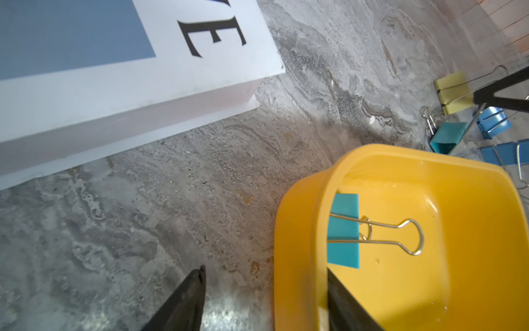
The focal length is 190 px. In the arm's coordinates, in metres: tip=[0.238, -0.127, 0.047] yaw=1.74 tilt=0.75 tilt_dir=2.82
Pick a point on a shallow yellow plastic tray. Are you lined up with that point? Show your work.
Shallow yellow plastic tray: pixel (461, 286)
Spot straight below the gripper: (241, 255)
Gap right in the image ≈ 0.234 m
Gap up in the image ≈ -0.047 m
Image right, in the arm's axes = (cos(yaw), sin(yaw)) = (cos(1.74), sin(1.74)) = (-0.168, 0.986)
Image up, in the arm's axes = (-sin(yaw), cos(yaw)) = (-0.986, -0.168)
Move = gap right × image right + gap up × image up = 0.234 × (-0.168, 0.986) + (-0.047) × (-0.986, -0.168) = (0.007, 0.239) m
Target = tip + move = (0.238, -0.127) + (0.007, 0.239) = (0.245, 0.112) m
Distance to move = √(0.007² + 0.239²) = 0.239 m
Lined up (within 0.02 m)? 0.239 ≥ 0.02, so no
